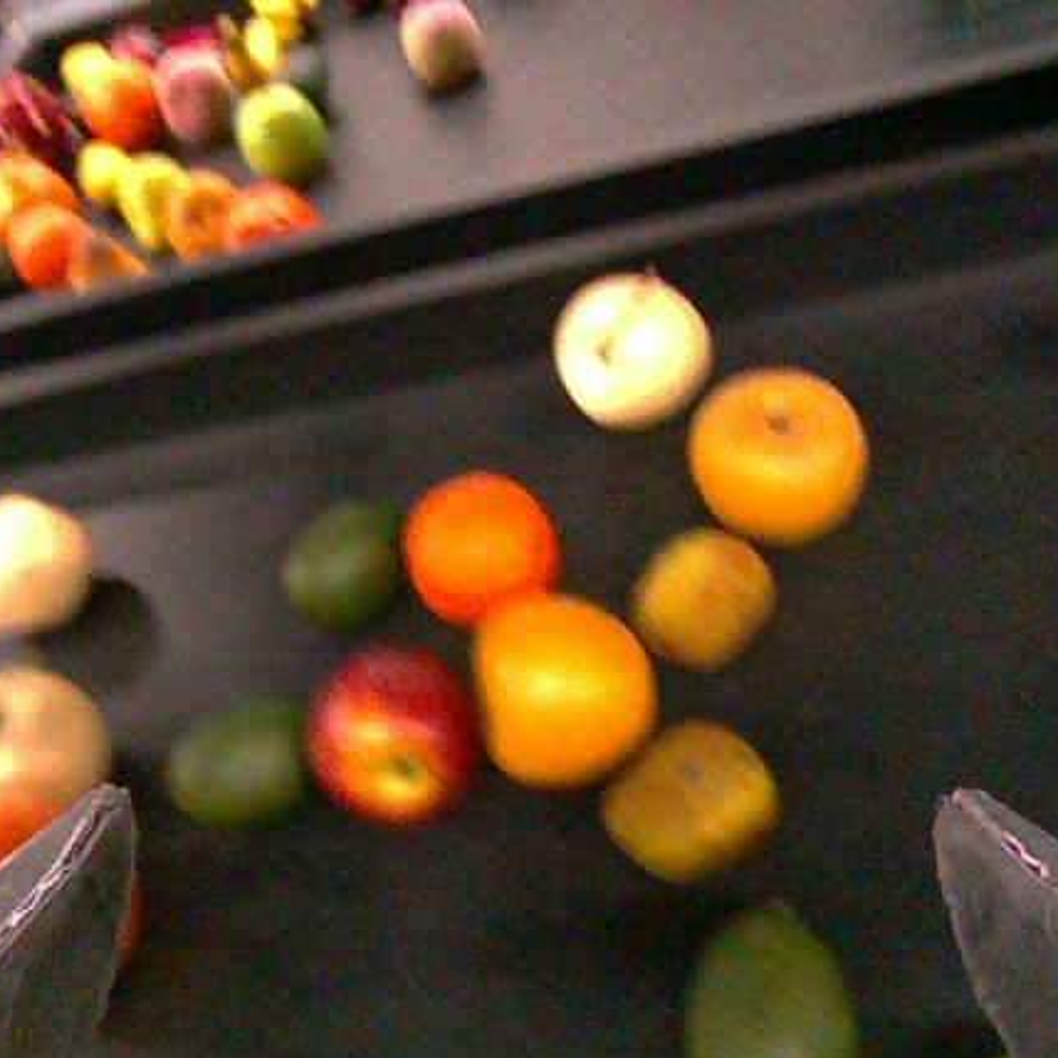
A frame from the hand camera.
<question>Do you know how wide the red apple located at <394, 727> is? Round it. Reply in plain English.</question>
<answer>Best guess: 8 centimeters.</answer>
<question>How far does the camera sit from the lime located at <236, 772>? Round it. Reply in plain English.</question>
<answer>Somewhere near 46 centimeters.</answer>
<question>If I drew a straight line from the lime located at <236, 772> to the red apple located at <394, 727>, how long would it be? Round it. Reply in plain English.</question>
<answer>My estimate is 9 centimeters.</answer>
